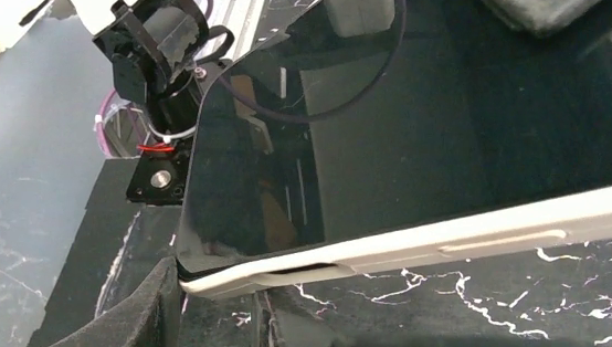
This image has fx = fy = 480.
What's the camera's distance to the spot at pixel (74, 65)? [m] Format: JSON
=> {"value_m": 0.605}
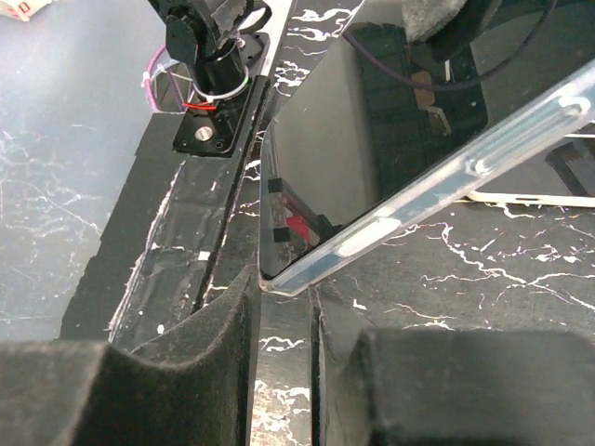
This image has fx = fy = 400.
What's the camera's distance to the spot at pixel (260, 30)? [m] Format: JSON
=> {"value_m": 0.534}
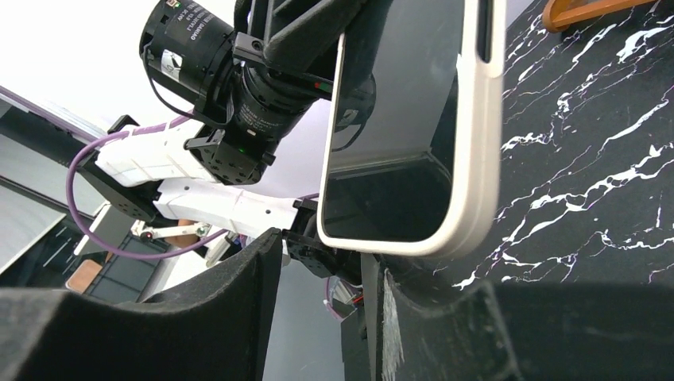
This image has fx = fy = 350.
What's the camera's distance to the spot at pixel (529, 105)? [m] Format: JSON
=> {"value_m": 0.429}
